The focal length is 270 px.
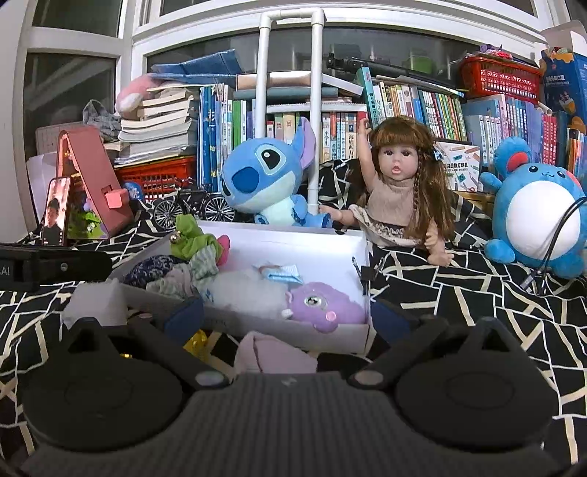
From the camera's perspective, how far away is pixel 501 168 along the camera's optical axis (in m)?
0.383

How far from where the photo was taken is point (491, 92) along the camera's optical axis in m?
0.432

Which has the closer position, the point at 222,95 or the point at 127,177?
the point at 222,95

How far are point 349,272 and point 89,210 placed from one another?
1.703 ft

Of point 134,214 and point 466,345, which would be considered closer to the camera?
point 466,345

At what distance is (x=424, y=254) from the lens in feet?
1.335

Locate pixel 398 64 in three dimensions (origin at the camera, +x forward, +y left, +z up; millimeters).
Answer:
(648, -317, 499)

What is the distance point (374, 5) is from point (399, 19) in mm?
76

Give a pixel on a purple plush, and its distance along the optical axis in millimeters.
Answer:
(323,306), 234 millimeters

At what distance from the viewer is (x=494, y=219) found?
39.0cm

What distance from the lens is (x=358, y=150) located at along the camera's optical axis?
427 mm

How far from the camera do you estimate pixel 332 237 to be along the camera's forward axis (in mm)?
416

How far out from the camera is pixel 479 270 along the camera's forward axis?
34.7 cm

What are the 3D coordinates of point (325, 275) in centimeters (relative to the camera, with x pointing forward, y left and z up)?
(34.9, -4.5, -5.2)

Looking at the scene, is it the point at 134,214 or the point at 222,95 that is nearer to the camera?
the point at 222,95

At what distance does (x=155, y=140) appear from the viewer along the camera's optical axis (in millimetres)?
516

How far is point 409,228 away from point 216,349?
0.343 metres

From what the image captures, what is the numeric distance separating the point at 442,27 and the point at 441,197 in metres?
0.540
